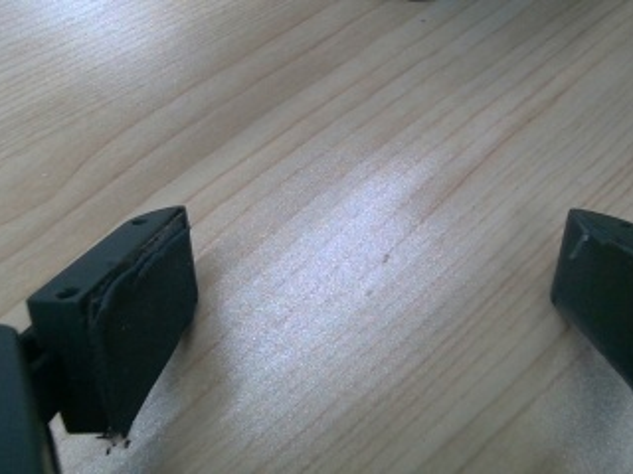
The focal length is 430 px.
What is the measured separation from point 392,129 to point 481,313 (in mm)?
56

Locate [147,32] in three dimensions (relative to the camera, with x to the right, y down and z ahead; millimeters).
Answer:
(-53, -65, 140)

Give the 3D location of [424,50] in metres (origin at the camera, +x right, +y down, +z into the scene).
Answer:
(0.034, -0.058, 0.132)

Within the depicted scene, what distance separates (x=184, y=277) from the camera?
8.9 cm

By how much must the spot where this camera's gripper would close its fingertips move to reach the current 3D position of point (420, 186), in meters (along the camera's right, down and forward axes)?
(0.009, -0.015, 0.001)

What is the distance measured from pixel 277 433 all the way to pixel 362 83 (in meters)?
0.097

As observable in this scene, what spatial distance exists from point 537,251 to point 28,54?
0.159 m

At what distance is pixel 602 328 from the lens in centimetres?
7.1

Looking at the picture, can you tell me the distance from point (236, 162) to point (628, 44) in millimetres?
129

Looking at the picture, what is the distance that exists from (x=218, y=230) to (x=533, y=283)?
0.078 metres

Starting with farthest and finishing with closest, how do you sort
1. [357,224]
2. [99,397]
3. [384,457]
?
1. [357,224]
2. [384,457]
3. [99,397]

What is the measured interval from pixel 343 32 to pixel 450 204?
0.223 ft

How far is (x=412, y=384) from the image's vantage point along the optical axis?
0.302 ft

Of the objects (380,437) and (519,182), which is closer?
(380,437)

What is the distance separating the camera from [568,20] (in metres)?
0.135

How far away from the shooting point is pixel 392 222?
108 millimetres

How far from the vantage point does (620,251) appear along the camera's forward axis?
65 mm

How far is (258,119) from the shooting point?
0.123 m

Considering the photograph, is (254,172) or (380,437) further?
(254,172)

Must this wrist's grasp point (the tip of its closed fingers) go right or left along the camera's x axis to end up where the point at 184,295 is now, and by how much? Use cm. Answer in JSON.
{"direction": "left", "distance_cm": 4.5}

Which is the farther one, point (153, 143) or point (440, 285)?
point (153, 143)

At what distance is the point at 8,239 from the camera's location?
0.112 m

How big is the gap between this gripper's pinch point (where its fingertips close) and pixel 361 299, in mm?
18

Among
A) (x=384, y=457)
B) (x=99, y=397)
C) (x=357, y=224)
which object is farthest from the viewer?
(x=357, y=224)

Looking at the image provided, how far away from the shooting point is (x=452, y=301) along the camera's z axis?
0.324ft

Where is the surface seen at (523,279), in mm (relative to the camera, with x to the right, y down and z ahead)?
(50, 10, 100)

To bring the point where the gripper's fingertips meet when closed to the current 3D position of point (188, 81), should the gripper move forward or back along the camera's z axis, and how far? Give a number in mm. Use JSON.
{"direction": "forward", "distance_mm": 20}
